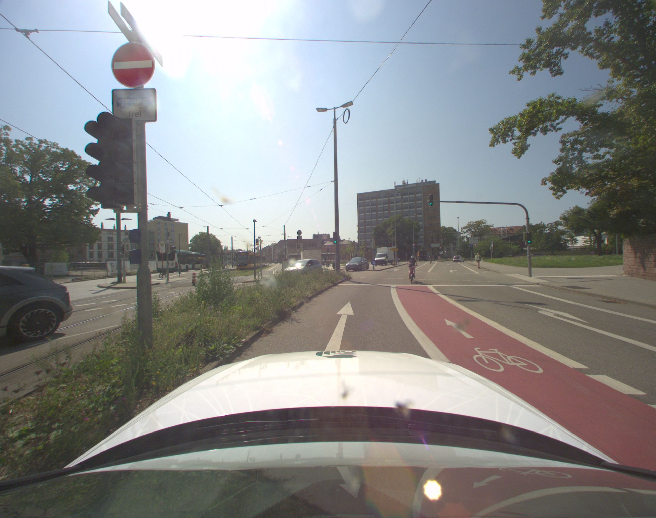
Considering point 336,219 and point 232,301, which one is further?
point 336,219

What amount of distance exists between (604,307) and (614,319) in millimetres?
2018

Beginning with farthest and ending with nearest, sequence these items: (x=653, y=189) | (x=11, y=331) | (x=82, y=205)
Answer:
(x=82, y=205)
(x=653, y=189)
(x=11, y=331)

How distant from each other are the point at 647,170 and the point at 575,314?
12.9 meters

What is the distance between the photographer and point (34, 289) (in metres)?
5.03

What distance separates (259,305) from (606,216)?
19447 millimetres

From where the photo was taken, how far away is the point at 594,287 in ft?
35.2

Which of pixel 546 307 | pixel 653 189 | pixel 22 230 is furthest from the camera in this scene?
pixel 22 230

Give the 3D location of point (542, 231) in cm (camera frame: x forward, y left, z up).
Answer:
(7911, -6772, 826)

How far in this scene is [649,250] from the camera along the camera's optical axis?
41.3 feet

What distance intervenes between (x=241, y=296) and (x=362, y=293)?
478cm

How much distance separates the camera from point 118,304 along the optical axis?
9.17 m

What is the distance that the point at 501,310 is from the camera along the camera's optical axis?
690 centimetres

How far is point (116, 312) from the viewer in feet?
25.0

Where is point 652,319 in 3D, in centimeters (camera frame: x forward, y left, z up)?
(590, -770, -148)

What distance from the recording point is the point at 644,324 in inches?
215

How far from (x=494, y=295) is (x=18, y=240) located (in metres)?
54.8

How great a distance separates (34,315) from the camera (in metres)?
5.02

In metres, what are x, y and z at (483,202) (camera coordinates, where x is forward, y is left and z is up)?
(17.38, -10.71, 3.87)

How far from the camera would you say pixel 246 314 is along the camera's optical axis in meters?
5.84

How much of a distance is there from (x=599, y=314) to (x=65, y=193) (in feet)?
190

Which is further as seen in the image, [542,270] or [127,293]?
[542,270]

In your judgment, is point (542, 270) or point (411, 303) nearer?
point (411, 303)
